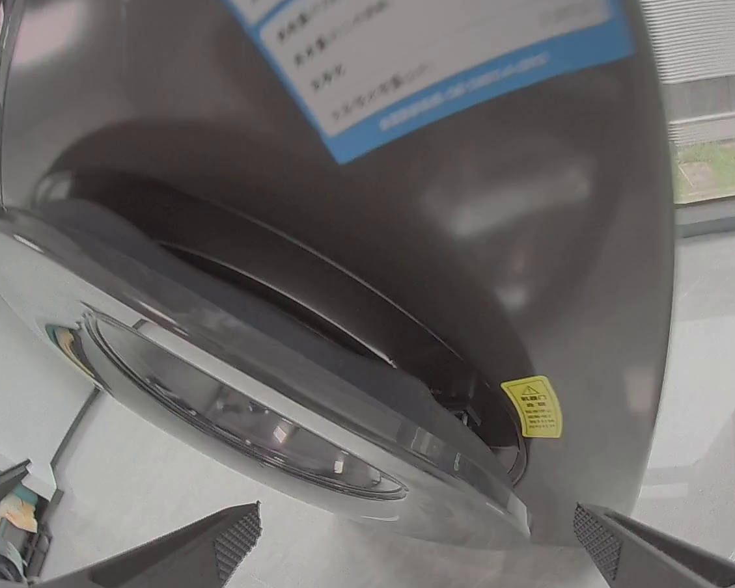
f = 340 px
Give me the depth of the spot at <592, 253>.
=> The camera is 7.2 cm from the spot at <592, 253>.
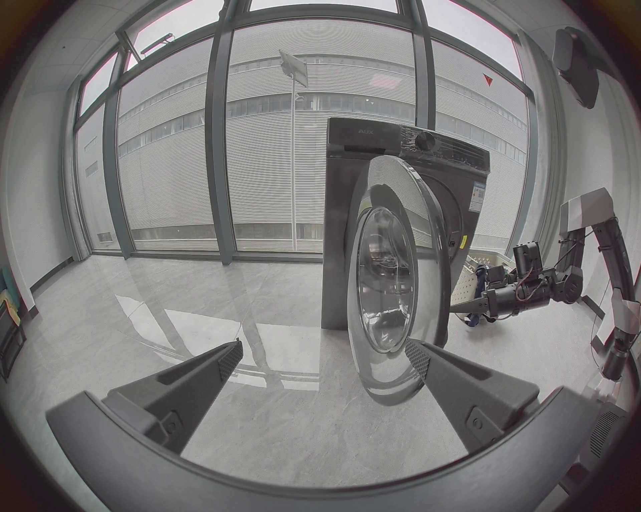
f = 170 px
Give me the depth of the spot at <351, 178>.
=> The camera is 48.6 cm from the spot at <351, 178>.
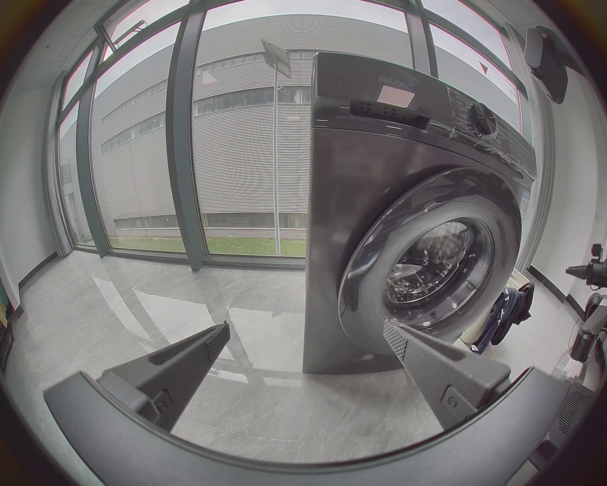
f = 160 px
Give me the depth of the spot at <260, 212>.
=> The camera is 103.7 cm from the spot at <260, 212>.
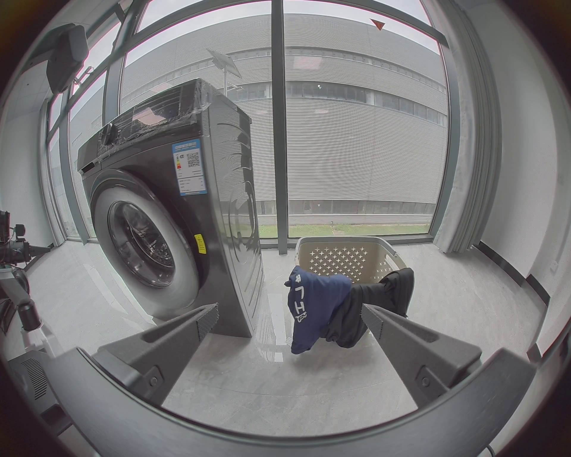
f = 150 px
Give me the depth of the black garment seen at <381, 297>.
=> The camera is 39.8 cm from the black garment seen at <381, 297>.
